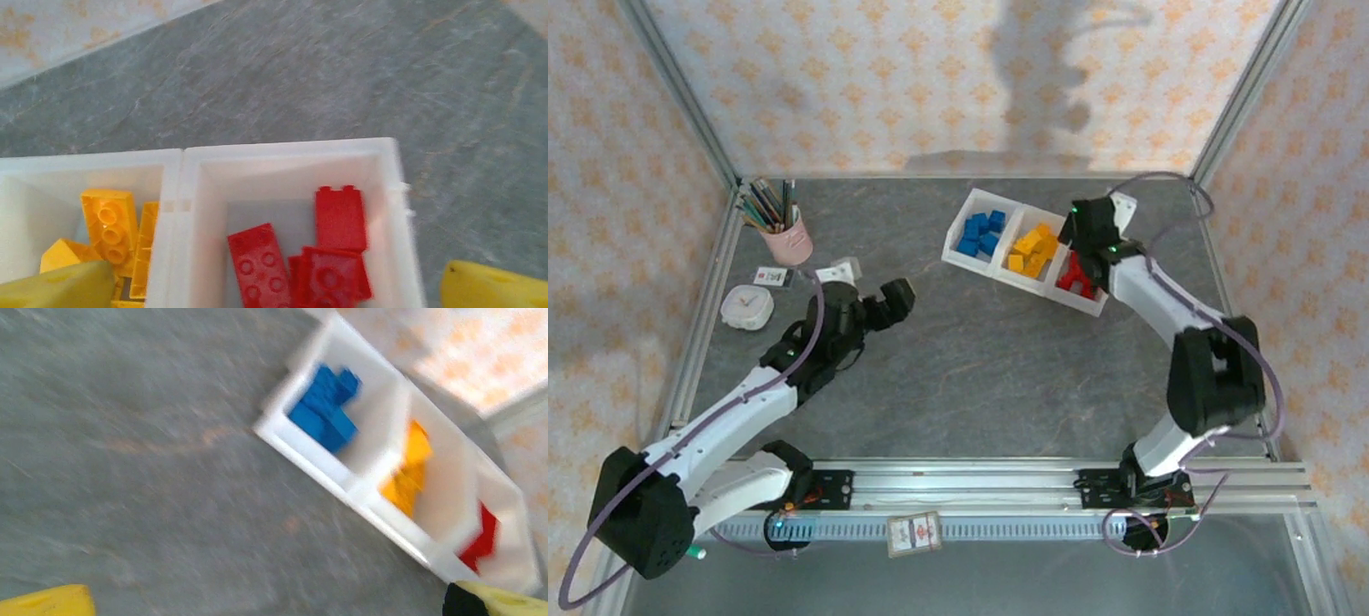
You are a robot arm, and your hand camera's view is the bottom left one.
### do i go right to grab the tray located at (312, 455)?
Yes

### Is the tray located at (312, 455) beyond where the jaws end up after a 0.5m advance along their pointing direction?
No

